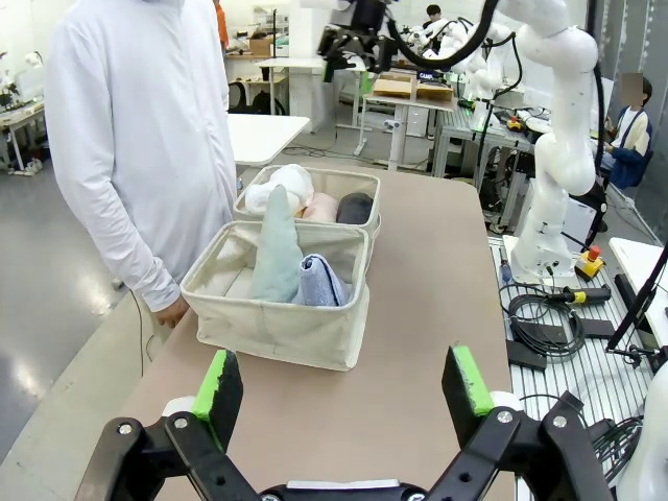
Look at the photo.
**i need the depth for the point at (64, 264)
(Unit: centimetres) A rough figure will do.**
about 212 centimetres

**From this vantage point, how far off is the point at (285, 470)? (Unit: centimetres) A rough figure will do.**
about 45 centimetres

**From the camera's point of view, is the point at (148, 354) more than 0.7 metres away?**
yes

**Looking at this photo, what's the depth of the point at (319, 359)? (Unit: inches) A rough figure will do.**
about 23 inches

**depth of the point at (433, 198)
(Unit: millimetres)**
about 1069 millimetres

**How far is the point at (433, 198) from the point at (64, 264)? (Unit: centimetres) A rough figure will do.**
about 238 centimetres

